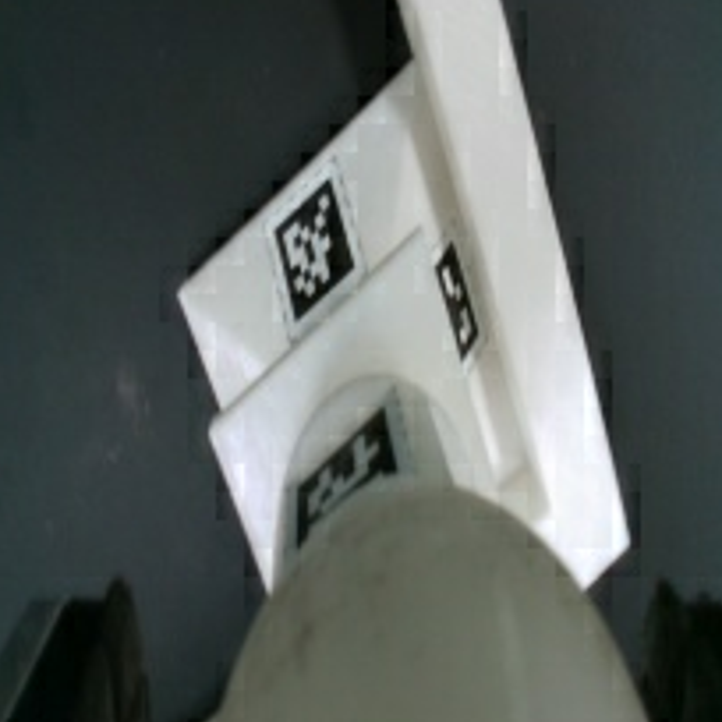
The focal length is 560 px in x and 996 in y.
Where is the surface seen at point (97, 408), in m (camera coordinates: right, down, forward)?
(-0.090, 0.009, 0.193)

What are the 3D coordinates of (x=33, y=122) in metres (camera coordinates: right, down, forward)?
(-0.103, -0.042, 0.176)

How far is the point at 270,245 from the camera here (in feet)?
0.569

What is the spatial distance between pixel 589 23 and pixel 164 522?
173 mm

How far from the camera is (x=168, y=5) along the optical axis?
0.174 m

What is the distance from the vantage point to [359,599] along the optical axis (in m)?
0.066

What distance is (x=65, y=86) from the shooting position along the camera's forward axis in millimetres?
175

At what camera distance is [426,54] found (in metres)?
0.156

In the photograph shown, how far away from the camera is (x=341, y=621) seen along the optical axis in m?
0.065

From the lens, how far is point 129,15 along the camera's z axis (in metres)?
0.173

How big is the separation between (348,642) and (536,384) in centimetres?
12.1

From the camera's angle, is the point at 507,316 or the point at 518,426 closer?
the point at 507,316

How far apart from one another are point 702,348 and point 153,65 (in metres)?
0.196

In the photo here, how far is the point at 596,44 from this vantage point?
18.3 cm

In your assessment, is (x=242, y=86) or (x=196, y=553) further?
(x=196, y=553)

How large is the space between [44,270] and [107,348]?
24mm

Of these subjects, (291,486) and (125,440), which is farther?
(125,440)
